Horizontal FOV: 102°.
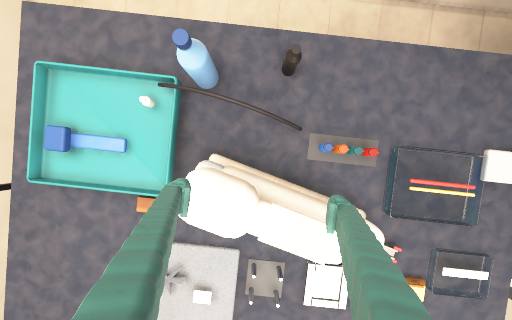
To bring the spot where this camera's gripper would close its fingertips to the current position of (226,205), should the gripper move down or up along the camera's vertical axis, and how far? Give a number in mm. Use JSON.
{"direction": "down", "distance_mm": 29}

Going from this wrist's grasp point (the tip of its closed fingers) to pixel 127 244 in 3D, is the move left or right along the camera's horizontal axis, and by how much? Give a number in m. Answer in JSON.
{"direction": "left", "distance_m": 0.069}

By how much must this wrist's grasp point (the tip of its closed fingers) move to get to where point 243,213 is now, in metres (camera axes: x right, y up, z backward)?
(-0.028, -0.047, -0.120)

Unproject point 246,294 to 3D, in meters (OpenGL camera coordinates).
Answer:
(-0.031, -0.436, -0.671)

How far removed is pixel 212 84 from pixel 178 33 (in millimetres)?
209

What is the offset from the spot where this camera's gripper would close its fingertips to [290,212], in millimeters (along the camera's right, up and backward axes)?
(72, -53, -154)

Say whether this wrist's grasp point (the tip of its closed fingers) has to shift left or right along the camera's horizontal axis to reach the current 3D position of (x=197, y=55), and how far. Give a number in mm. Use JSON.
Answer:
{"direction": "left", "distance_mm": 136}

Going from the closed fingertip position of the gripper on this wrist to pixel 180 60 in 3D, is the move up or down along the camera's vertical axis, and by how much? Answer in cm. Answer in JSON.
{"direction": "up", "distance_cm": 29.1}

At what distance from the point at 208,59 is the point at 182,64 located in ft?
0.208

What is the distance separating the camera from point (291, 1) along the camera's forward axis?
4.376 ft

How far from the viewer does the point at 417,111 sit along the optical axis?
650mm

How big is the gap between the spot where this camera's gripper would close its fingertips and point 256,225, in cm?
17.1

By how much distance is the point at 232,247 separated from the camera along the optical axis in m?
0.669

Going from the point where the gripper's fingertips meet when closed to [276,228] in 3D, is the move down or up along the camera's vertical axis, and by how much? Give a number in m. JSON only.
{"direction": "down", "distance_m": 0.087}

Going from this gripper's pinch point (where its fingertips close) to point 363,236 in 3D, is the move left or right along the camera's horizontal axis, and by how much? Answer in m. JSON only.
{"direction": "right", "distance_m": 0.079}

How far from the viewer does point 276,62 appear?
0.644 metres

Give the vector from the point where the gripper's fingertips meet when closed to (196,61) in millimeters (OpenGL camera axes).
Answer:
(-140, 288, -179)

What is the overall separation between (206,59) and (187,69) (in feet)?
0.169

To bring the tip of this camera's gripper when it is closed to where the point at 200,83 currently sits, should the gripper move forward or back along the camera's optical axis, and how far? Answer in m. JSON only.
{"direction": "forward", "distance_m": 0.296}

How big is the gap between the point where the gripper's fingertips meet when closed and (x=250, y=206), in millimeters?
132
